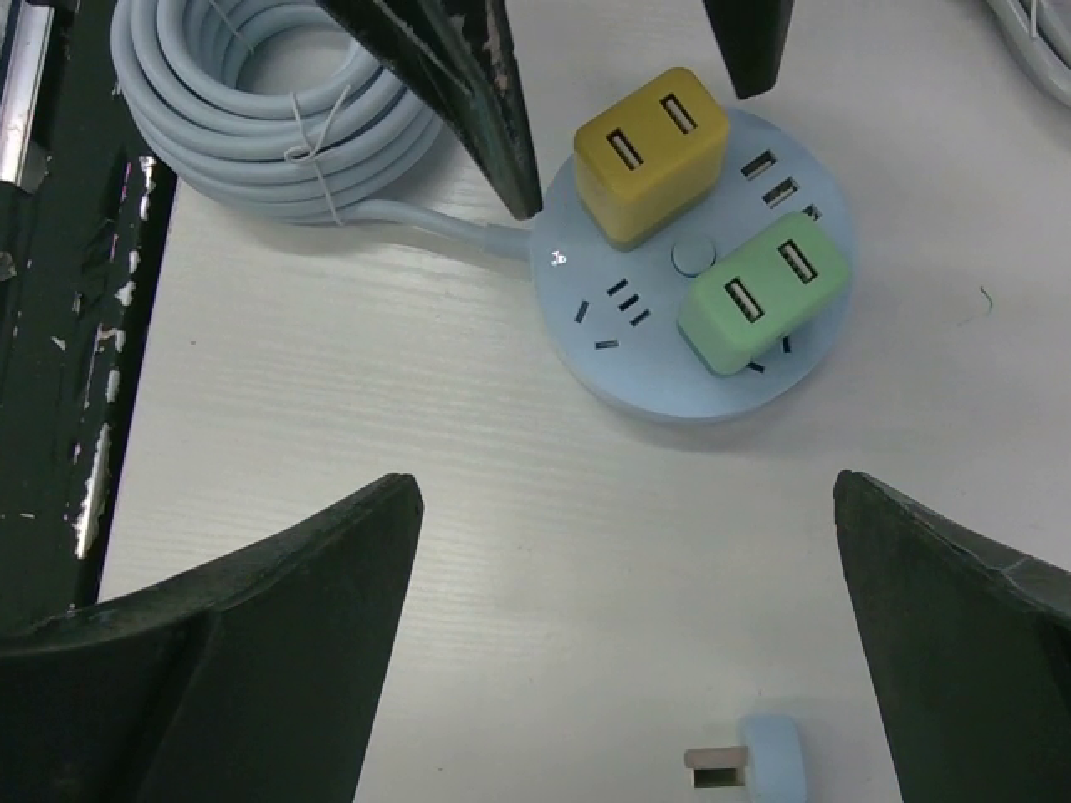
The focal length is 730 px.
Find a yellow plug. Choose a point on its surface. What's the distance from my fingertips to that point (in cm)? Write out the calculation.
Where the fingertips would meet: at (622, 485), depth ≈ 15.0 cm
Yellow plug: at (651, 146), depth ≈ 19.6 cm
Forward = object depth - fingertip depth = 19.6 - 15.0 = 4.6 cm
Right of the fingertips ≈ 0.7 cm
Down from the fingertips ≈ -8.7 cm
Total distance = √(forward² + right² + down²) = √(4.6² + 0.7² + (-8.7)²) = 9.9 cm
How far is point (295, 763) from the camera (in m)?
0.095
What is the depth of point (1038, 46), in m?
0.262
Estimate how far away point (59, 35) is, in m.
0.271
